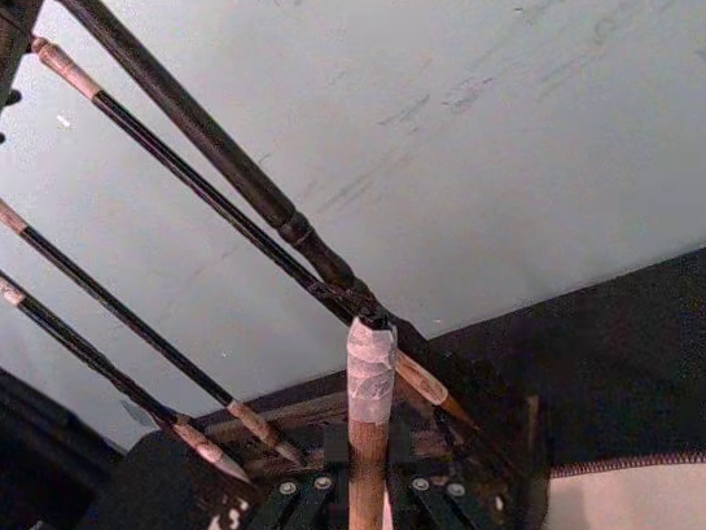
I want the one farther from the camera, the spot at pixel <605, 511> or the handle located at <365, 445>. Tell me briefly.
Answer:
The spot at pixel <605, 511>, it's more distant.
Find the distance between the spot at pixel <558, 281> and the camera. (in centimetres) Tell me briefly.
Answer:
39 centimetres or so.
